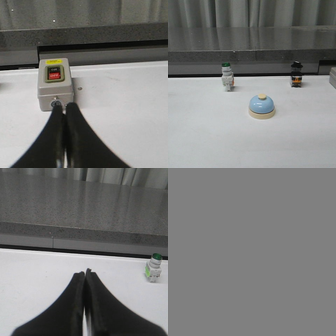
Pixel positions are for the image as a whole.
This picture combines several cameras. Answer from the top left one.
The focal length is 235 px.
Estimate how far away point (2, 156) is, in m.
0.32
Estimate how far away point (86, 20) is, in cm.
52.6
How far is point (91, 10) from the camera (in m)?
0.59
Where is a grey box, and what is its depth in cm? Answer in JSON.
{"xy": [55, 82], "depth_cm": 38.7}
